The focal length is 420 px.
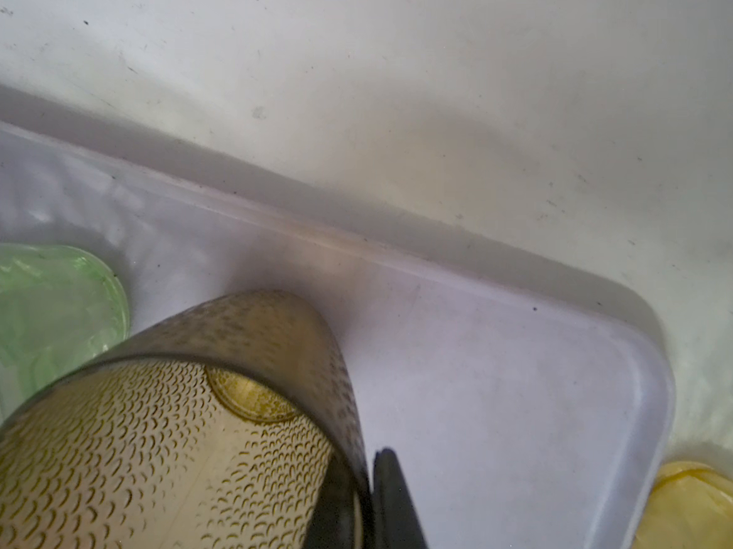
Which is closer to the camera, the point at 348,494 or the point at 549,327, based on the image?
the point at 348,494

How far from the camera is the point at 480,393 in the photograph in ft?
0.597

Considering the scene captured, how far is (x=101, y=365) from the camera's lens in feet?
0.250

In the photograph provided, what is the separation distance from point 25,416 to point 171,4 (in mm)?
138

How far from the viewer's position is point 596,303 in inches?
6.94

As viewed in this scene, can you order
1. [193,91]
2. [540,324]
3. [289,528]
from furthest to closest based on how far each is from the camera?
[540,324]
[193,91]
[289,528]

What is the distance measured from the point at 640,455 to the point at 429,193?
135 millimetres

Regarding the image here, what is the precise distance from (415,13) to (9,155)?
16.2cm

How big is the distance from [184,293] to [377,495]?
0.119 m

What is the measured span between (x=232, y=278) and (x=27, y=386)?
0.072 metres

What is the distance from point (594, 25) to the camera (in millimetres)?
156

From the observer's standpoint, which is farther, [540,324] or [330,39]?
[540,324]

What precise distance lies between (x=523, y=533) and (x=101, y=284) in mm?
197

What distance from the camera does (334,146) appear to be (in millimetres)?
161

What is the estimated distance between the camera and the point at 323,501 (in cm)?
8.1

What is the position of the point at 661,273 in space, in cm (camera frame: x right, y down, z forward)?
(12.2, -0.1, 17.8)

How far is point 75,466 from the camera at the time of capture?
10.5 cm

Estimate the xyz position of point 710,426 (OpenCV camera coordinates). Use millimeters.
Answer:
(150, 61, 193)

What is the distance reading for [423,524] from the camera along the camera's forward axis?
0.633 feet

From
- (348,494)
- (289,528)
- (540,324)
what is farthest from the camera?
(540,324)

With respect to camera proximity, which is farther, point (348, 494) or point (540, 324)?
point (540, 324)

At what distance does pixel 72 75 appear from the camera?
15.3 cm

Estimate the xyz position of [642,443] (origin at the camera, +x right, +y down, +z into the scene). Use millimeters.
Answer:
(114, 64, 183)
